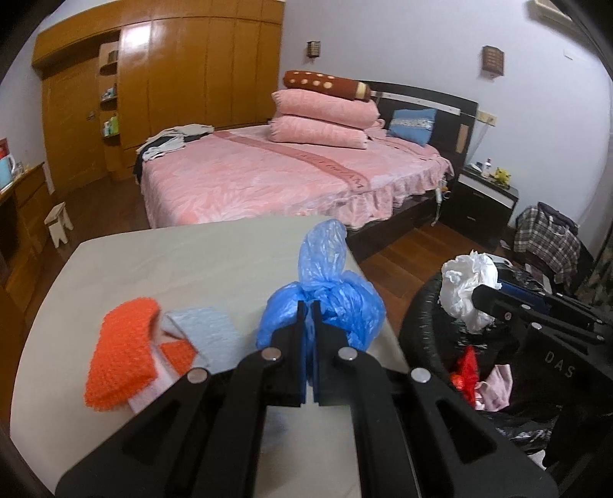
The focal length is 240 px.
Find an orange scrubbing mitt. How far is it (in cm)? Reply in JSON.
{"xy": [122, 367], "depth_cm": 14.1}
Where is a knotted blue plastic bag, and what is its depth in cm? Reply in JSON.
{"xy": [352, 305], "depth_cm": 14.4}
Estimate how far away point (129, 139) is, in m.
2.040
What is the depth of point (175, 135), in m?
1.387
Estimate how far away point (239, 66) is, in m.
2.451
